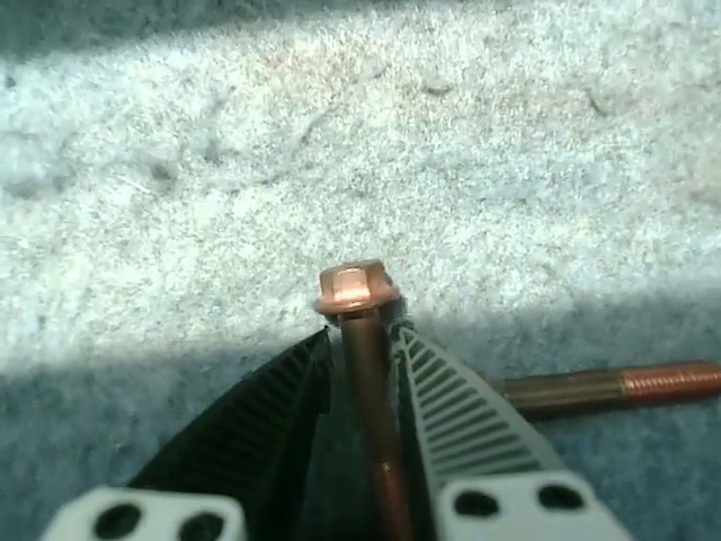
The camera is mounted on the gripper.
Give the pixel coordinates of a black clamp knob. Not visible
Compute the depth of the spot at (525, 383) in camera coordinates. About 4.8 in
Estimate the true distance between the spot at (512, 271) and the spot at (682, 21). About 3.1 in
